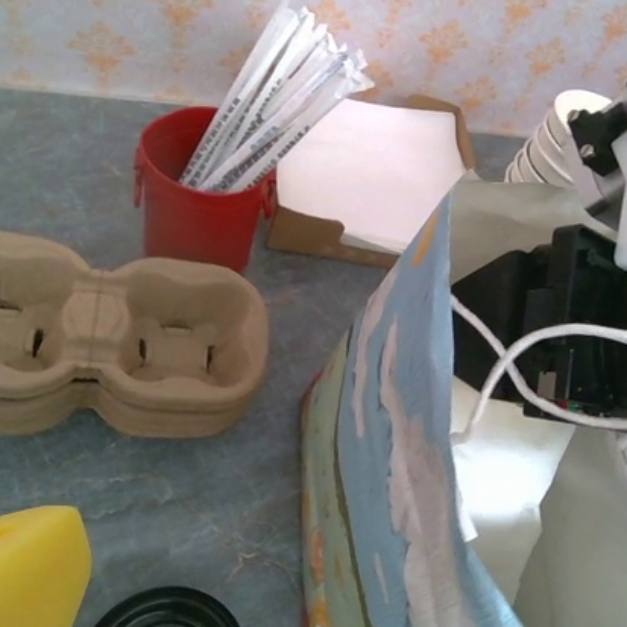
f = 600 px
gap fingertips the cardboard cup carrier at pixel (81, 331)	0.311 m.
